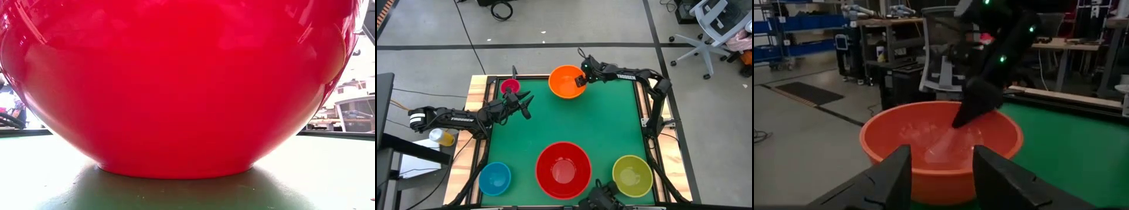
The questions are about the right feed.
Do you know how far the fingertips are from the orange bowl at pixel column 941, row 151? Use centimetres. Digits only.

31.0

